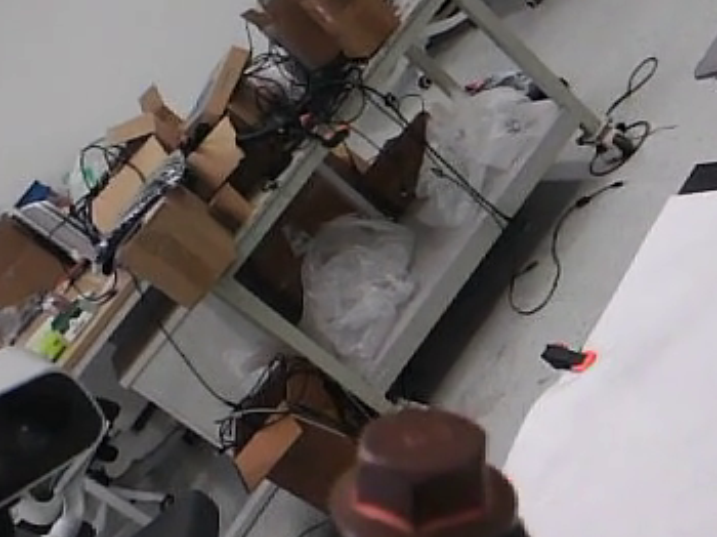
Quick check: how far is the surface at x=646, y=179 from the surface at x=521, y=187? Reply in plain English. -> Looks like 0.31 m.
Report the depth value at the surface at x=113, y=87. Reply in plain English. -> The depth is 3.72 m.
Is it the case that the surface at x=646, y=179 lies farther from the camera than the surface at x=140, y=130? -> No
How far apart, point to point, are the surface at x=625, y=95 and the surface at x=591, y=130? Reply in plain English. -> Somewhere around 0.18 m.
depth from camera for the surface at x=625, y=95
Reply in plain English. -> Roughly 2.62 m.
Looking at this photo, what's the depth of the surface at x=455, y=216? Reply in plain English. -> The camera is 2.54 m from the surface at x=455, y=216.
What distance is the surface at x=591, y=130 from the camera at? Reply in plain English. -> It's 2.52 m away.
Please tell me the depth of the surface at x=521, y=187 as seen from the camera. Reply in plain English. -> I'd say 2.45 m.
